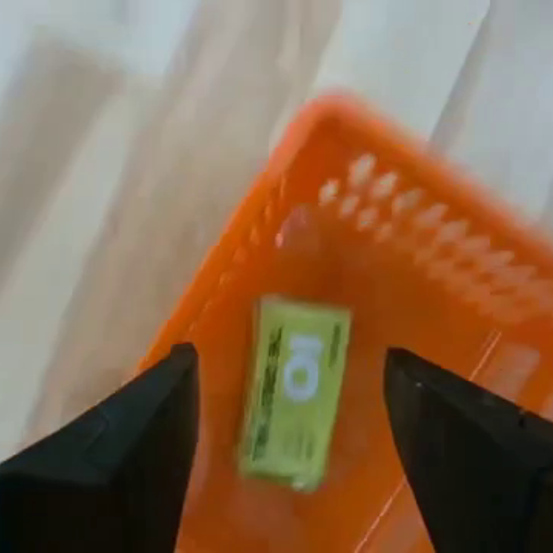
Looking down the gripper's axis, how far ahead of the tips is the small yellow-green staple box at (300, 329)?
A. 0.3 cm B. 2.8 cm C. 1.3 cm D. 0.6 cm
B
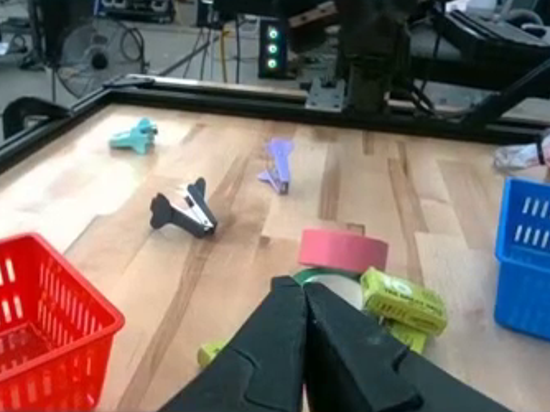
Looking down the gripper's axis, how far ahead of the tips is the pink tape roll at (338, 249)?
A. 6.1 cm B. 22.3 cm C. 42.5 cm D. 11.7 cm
B
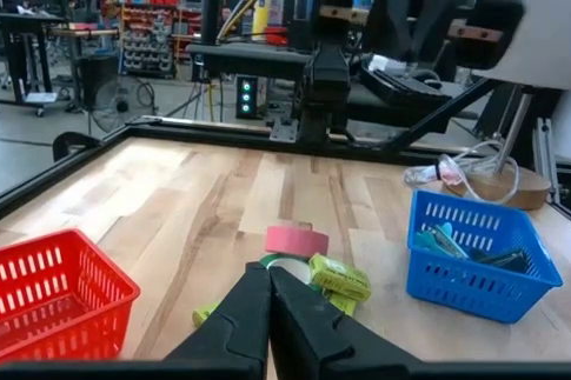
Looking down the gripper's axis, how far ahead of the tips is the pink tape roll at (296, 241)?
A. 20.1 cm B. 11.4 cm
A
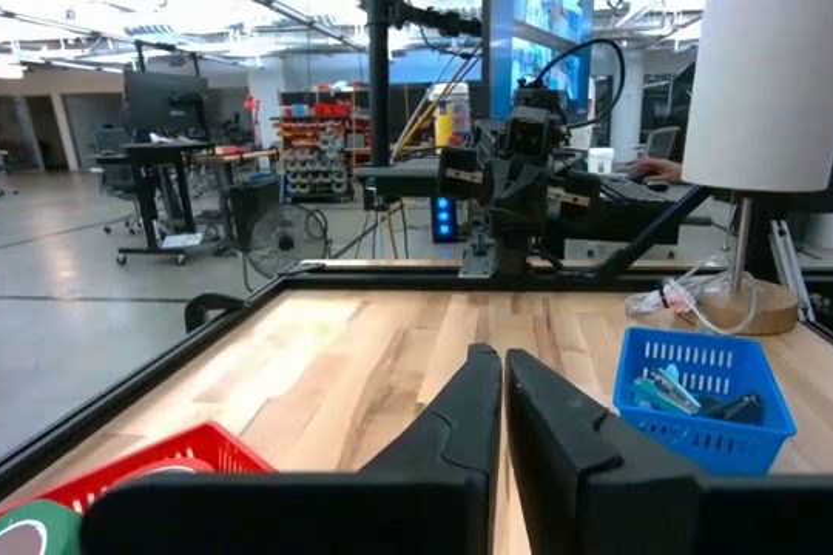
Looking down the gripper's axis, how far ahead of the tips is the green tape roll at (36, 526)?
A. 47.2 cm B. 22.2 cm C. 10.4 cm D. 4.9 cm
C
